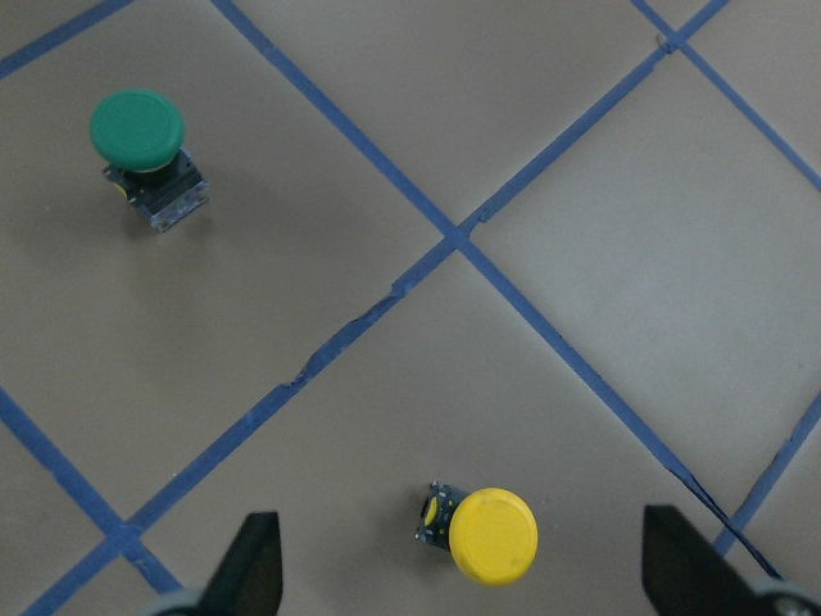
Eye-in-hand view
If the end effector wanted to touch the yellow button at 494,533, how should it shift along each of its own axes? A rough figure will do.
Right by 2 centimeters / down by 5 centimeters / forward by 8 centimeters.
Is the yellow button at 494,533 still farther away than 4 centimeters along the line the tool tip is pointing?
Yes.
